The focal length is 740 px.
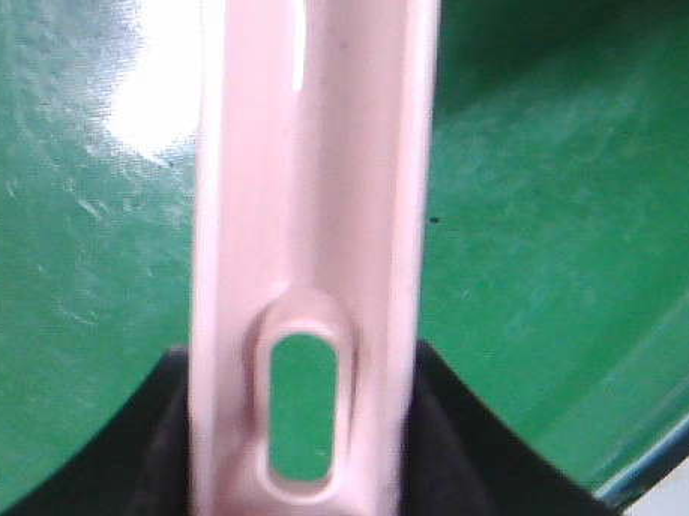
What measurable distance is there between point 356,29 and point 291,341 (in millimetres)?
133

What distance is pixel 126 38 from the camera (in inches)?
7.25

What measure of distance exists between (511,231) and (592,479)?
10.4cm

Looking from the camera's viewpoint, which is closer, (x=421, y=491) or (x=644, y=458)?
(x=421, y=491)

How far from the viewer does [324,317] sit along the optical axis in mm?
116

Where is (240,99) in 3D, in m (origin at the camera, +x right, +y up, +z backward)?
(-0.016, 0.024, -0.109)

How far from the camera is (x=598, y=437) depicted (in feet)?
0.828

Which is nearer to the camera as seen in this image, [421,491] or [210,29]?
[421,491]

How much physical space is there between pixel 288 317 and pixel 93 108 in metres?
0.111

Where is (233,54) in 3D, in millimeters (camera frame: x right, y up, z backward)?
(-16, 30, -106)

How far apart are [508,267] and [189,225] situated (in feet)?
0.305

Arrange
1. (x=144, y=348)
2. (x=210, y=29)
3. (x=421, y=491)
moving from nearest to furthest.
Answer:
(x=421, y=491)
(x=210, y=29)
(x=144, y=348)

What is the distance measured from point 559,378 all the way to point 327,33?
0.159 metres

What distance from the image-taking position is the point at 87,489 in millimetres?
76

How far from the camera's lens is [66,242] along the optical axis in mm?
219

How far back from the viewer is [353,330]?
11.5cm

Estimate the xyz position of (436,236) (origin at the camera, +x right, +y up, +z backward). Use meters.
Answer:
(0.026, 0.006, -0.213)

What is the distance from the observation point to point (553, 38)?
181 millimetres

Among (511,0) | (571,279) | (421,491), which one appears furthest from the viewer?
(571,279)

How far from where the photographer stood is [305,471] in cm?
24.5

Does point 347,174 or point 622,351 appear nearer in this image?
point 347,174

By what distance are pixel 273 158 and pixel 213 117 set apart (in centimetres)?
1.5

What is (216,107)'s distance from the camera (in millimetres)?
105
